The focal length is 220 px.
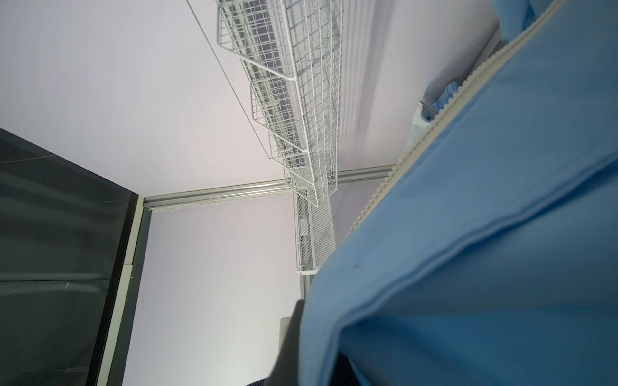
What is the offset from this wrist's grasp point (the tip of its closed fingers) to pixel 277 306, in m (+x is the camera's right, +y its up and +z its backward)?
(-0.101, -0.277, -0.535)

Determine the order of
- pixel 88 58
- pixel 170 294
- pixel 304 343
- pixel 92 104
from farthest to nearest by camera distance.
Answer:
pixel 170 294 → pixel 92 104 → pixel 88 58 → pixel 304 343

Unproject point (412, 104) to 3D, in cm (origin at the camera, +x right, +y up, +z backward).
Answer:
(22.5, 17.3, -48.7)

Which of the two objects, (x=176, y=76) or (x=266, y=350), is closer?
(x=176, y=76)

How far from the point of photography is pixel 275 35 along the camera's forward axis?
1.065ft

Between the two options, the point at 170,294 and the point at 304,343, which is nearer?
the point at 304,343

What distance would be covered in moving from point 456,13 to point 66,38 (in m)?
0.578

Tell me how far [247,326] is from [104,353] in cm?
171.6

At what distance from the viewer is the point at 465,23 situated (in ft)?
1.124

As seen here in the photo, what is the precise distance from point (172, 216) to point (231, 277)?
12.24 inches

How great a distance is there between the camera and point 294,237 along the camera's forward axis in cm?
69.7

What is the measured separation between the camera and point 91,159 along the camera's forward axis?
56.5 cm

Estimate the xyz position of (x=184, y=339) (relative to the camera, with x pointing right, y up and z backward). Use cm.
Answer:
(-37.1, -41.7, -62.6)

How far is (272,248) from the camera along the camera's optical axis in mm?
693

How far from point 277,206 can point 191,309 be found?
388mm

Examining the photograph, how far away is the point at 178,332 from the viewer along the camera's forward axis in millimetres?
635

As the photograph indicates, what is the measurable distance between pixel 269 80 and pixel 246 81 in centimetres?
6.4

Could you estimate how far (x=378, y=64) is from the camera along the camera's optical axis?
396mm

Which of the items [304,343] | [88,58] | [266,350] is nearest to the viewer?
[304,343]

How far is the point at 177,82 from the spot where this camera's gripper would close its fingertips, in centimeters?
44.3

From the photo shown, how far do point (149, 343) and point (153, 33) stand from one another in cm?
75.7

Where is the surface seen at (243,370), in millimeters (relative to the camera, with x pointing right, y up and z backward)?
(-186, -466, -582)

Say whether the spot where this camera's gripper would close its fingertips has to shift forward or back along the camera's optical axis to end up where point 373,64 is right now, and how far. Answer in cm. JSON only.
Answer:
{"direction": "forward", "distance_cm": 30.1}

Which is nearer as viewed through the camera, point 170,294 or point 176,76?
point 176,76

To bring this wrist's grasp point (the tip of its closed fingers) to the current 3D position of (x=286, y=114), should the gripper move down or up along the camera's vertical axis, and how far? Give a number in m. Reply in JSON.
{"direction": "up", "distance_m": 0.190}

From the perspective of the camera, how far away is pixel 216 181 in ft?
2.350

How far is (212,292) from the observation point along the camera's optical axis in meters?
0.664
